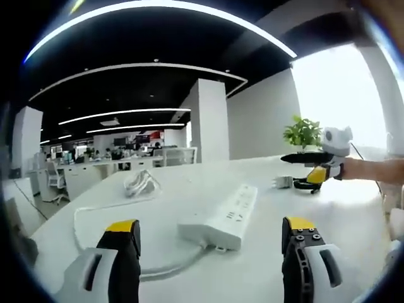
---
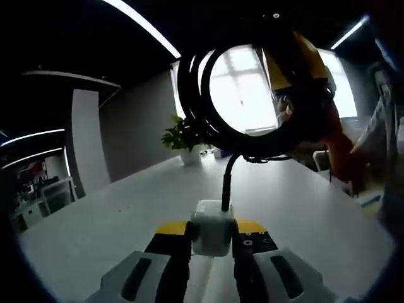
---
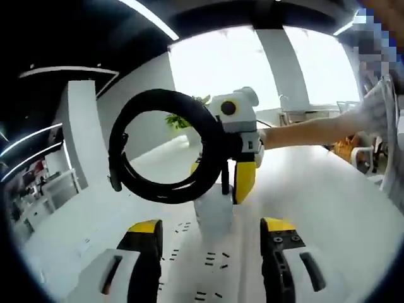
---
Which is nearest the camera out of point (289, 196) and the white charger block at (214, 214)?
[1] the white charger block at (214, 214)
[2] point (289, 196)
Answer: [1] the white charger block at (214, 214)
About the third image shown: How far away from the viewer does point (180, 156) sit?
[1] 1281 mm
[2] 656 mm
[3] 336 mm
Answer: [2] 656 mm
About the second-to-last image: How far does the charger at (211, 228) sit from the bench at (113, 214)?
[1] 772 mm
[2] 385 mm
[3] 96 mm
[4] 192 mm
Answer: [2] 385 mm
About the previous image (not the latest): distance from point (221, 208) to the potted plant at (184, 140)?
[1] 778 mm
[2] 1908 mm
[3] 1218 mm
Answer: [1] 778 mm
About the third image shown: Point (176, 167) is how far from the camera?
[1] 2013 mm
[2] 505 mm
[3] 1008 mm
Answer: [2] 505 mm
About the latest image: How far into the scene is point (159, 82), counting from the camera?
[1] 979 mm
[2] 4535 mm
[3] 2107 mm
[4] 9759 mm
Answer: [3] 2107 mm
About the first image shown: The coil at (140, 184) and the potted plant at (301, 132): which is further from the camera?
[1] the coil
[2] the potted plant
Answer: [2] the potted plant
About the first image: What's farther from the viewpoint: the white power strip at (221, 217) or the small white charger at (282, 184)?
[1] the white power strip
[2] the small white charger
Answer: [2] the small white charger
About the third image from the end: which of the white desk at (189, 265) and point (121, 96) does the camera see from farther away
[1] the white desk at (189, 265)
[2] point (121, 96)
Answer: [2] point (121, 96)
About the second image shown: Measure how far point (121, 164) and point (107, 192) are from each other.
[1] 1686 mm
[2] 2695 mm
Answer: [2] 2695 mm
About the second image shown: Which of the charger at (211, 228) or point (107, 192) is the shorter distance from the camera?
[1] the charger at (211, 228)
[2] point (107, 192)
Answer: [1] the charger at (211, 228)
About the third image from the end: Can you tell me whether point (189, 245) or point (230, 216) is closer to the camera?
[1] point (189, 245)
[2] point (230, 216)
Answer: [1] point (189, 245)
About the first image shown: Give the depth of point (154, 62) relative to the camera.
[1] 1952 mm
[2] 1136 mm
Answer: [1] 1952 mm
